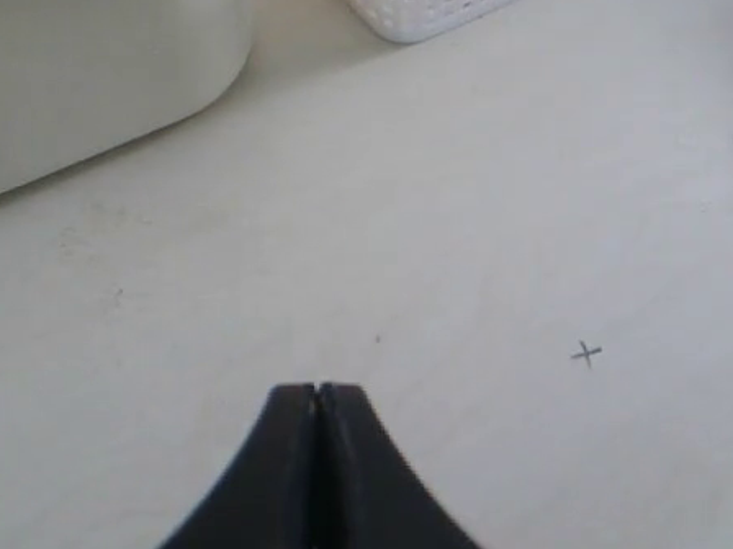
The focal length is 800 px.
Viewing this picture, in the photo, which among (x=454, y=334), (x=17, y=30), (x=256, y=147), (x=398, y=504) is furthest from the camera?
(x=256, y=147)

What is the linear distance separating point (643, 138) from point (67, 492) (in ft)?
0.743

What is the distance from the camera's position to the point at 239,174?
28.6cm

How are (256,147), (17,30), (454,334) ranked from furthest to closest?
(256,147), (454,334), (17,30)

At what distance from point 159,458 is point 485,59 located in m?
0.192

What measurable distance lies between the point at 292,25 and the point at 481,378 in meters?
0.166

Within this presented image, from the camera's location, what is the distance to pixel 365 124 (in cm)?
29.9

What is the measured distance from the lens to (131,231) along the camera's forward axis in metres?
0.273

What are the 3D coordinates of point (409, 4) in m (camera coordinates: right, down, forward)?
(0.016, -0.102, 0.299)

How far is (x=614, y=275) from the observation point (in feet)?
0.882

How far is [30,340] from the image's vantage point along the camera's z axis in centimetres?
25.3

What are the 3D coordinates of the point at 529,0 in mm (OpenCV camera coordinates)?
(67, -113, 333)

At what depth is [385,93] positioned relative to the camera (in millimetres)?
306

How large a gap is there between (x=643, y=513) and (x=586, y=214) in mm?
99

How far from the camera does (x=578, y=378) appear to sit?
251 mm

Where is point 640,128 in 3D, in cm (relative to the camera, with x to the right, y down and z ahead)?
(10.0, -5.4, 29.9)

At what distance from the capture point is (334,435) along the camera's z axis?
9.9 centimetres

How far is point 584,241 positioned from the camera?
0.902 ft

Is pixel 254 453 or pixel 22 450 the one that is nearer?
pixel 254 453

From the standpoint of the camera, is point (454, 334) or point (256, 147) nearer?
point (454, 334)

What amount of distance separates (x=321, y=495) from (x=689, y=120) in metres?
0.251

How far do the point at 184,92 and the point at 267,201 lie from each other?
0.049 metres

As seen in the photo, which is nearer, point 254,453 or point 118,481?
point 254,453
